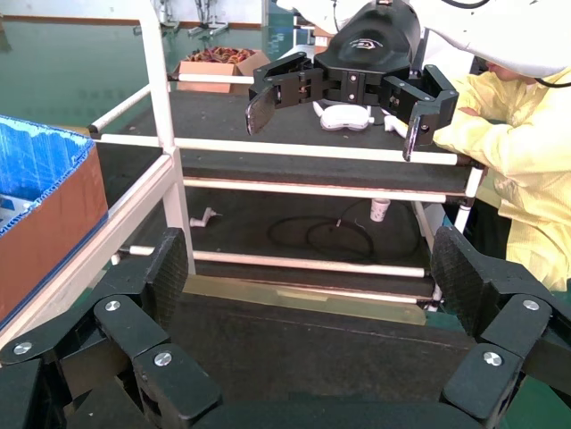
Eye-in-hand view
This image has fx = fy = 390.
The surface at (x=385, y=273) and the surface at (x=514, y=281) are 117.9 centimeters apart.
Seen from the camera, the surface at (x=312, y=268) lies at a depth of 126.6 centimeters.
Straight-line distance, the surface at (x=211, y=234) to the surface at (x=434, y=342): 100.8 centimeters.
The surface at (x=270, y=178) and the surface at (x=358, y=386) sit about 67.5 centimeters from each other.
